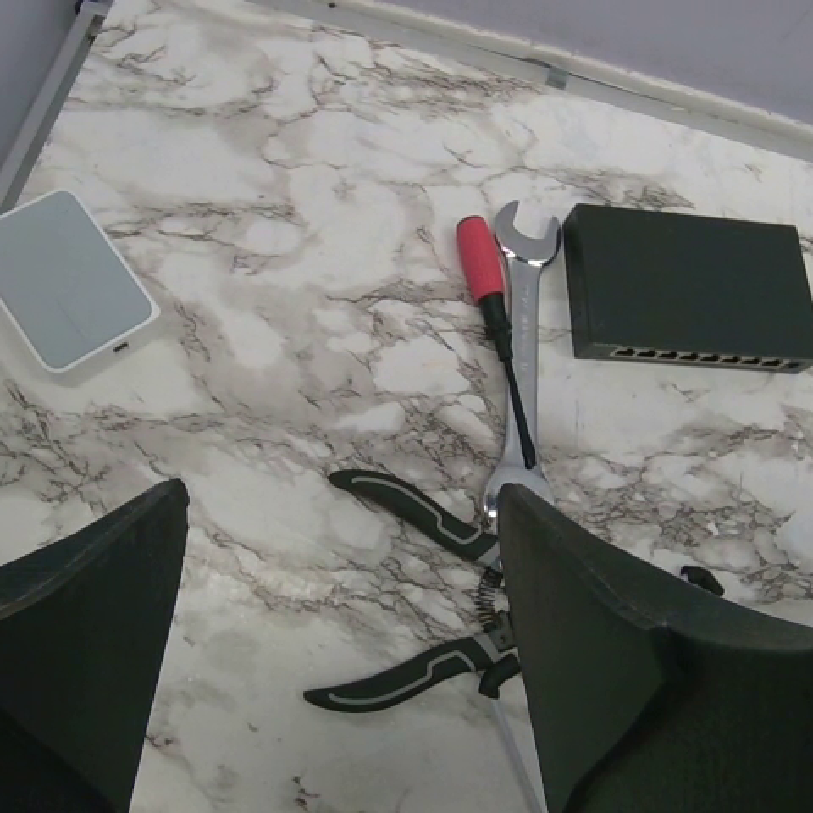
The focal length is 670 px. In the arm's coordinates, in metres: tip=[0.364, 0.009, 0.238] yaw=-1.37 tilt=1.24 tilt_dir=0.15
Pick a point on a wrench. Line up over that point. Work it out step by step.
Wrench: pixel (529, 254)
Spot straight below the gripper: (299, 594)
Error right in the picture ≈ 0.141 m
Error up in the picture ≈ 0.215 m
Picture right, in the arm's axes = (cos(yaw), sin(yaw)) = (cos(-1.37), sin(-1.37)) = (0.199, -0.980)
Picture up, in the arm's axes = (-sin(yaw), cos(yaw)) = (0.980, 0.199)
Move = error right * picture right + error up * picture up = 0.141 * (0.199, -0.980) + 0.215 * (0.980, 0.199) = (0.239, -0.095) m
New position = tip + move = (0.364, 0.009) + (0.239, -0.095) = (0.603, -0.086) m
Length of the move = sqrt(0.239^2 + (-0.095)^2) = 0.257 m
Lined up before moving (within 0.02 m)? 0.257 >= 0.02, so no
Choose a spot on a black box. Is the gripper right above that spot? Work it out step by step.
Black box: pixel (676, 288)
Spot straight below the gripper: (299, 594)
Error right in the picture ≈ 0.229 m
Error up in the picture ≈ 0.187 m
Picture right, in the arm's axes = (cos(yaw), sin(yaw)) = (cos(-1.37), sin(-1.37)) = (0.199, -0.980)
Picture up, in the arm's axes = (-sin(yaw), cos(yaw)) = (0.980, 0.199)
Move = error right * picture right + error up * picture up = 0.229 * (0.199, -0.980) + 0.187 * (0.980, 0.199) = (0.229, -0.187) m
New position = tip + move = (0.364, 0.009) + (0.229, -0.187) = (0.593, -0.178) m
Length of the move = sqrt(0.229^2 + (-0.187)^2) = 0.296 m
Lined up (within 0.02 m)? 0.296 >= 0.02, so no
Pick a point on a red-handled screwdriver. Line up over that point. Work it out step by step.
Red-handled screwdriver: pixel (480, 258)
Spot straight below the gripper: (299, 594)
Error right in the picture ≈ 0.104 m
Error up in the picture ≈ 0.204 m
Picture right, in the arm's axes = (cos(yaw), sin(yaw)) = (cos(-1.37), sin(-1.37)) = (0.199, -0.980)
Picture up, in the arm's axes = (-sin(yaw), cos(yaw)) = (0.980, 0.199)
Move = error right * picture right + error up * picture up = 0.104 * (0.199, -0.980) + 0.204 * (0.980, 0.199) = (0.221, -0.061) m
New position = tip + move = (0.364, 0.009) + (0.221, -0.061) = (0.585, -0.052) m
Length of the move = sqrt(0.221^2 + (-0.061)^2) = 0.229 m
Lined up before moving (within 0.02 m)? 0.229 >= 0.02, so no
